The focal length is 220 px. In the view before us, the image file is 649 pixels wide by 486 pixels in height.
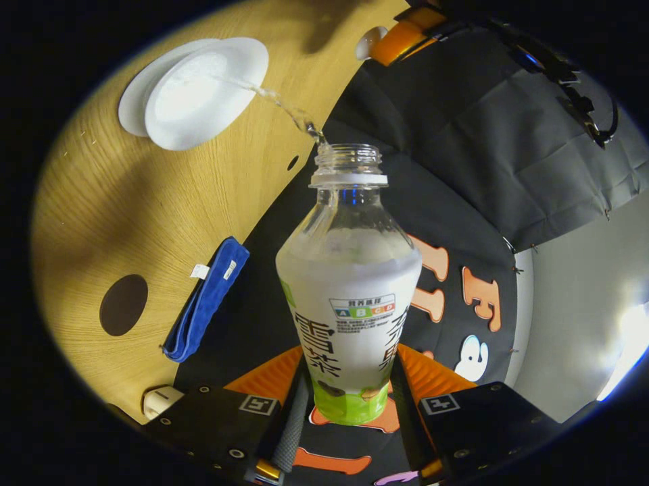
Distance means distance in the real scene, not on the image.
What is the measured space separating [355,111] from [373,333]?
0.718 metres

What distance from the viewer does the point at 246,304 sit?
1.475 feet

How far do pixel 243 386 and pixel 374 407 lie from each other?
0.084 metres

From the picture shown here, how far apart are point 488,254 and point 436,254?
351mm

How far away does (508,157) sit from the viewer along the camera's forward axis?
0.534m

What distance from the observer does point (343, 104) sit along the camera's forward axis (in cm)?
56.7

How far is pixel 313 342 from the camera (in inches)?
3.09

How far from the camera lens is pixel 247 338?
1.352 feet

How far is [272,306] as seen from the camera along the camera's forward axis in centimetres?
46.5

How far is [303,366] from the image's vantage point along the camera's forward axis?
10.0cm

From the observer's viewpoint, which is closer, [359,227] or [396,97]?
[359,227]

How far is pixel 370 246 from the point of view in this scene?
0.216 feet

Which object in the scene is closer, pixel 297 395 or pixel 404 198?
pixel 297 395

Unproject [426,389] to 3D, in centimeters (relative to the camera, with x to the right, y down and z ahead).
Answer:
(4.2, 7.2, 6.5)

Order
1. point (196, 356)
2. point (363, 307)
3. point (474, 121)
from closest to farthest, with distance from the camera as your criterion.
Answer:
point (363, 307), point (196, 356), point (474, 121)

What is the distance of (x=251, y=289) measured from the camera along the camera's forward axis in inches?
18.57

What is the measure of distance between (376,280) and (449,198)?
762 mm

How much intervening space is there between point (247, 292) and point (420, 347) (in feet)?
1.532

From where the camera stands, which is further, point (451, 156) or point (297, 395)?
point (451, 156)

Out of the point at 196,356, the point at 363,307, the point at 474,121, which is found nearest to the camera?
the point at 363,307

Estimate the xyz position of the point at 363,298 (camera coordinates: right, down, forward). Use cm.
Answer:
(1.2, 1.9, 6.3)

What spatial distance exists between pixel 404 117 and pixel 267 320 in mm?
773

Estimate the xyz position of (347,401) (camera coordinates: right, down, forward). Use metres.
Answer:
(0.010, 0.100, 0.090)
